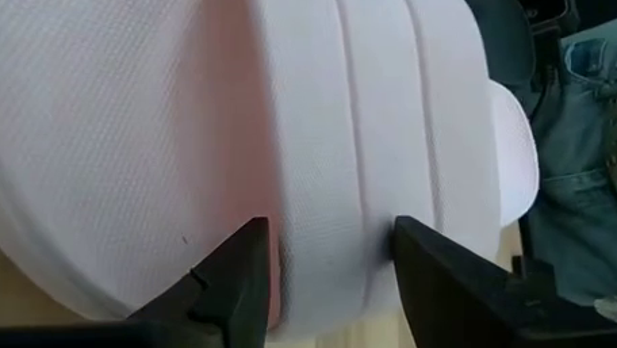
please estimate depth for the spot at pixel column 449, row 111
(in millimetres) 122 mm.
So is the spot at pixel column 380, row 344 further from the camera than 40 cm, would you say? No.
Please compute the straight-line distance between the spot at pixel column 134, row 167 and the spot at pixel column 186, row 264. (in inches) 1.0 in.
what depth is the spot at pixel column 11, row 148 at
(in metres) 0.082 m.
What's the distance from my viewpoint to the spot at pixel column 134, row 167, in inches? 3.9 in.
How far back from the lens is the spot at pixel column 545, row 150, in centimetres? 59.6 cm.
